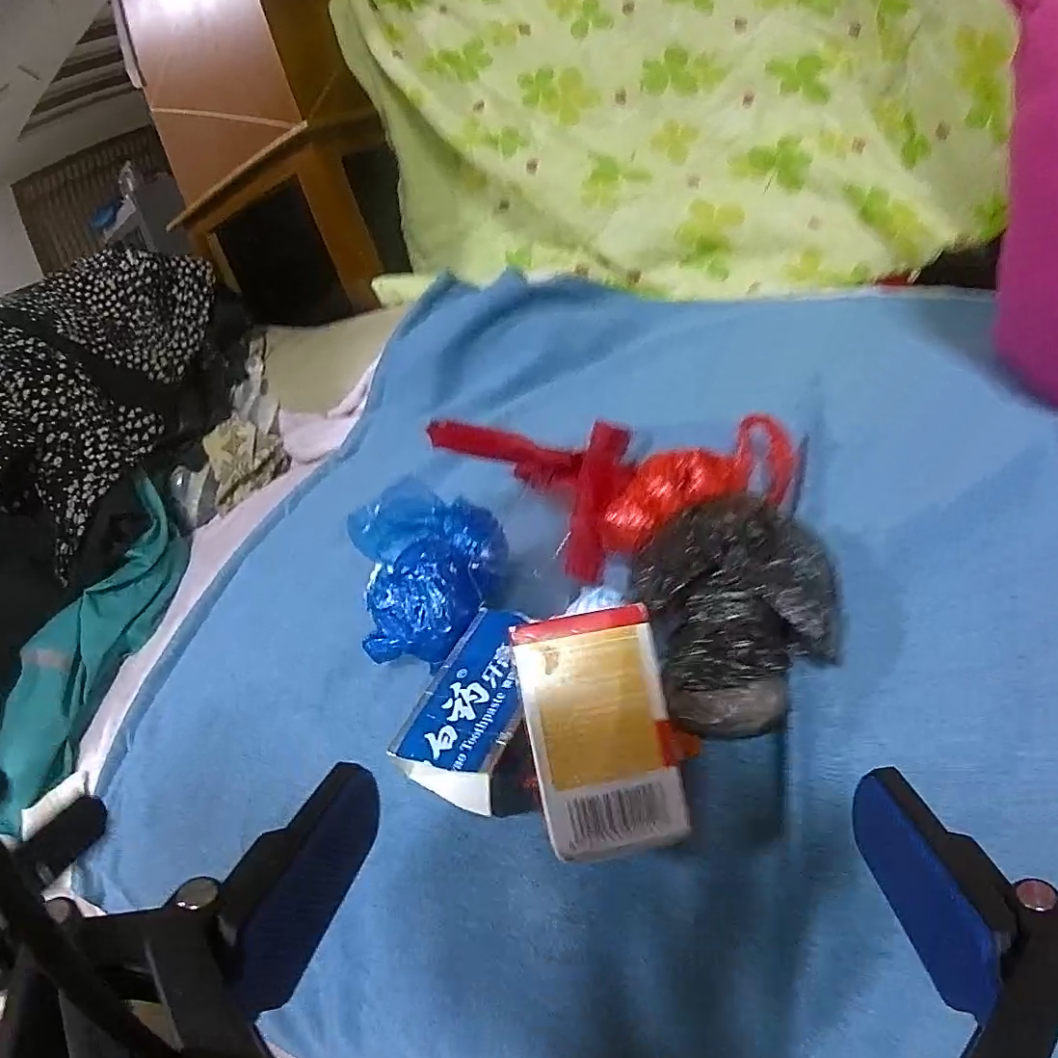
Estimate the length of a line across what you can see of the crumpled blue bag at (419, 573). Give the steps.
Actual size ≈ 7.9 cm
Endpoints: (368, 580), (506, 563)
Apparent size = √((506 − 368)² + (580 − 563)²) = 139 px
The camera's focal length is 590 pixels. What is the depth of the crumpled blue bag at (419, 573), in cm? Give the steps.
Distance = focal length × actual size ÷ apparent size = 590 × 7.9 ÷ 139 = 33.5 cm
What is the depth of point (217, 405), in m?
0.69
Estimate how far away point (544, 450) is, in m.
0.34
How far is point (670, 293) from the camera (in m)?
0.73
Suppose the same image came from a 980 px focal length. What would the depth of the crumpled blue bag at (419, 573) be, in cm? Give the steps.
Distance = focal length × actual size ÷ apparent size = 980 × 7.9 ÷ 139 = 55.7 cm
